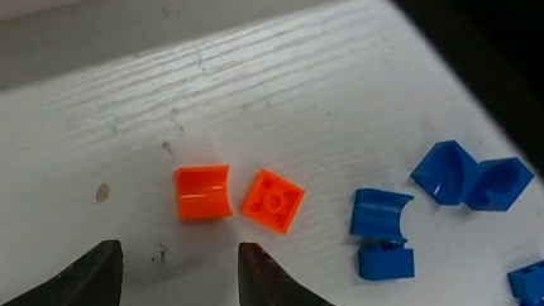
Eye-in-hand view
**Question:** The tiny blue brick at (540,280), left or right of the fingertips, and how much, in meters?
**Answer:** Estimate: 0.122 meters right.

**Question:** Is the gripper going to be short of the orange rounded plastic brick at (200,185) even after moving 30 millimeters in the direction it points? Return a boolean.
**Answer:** False

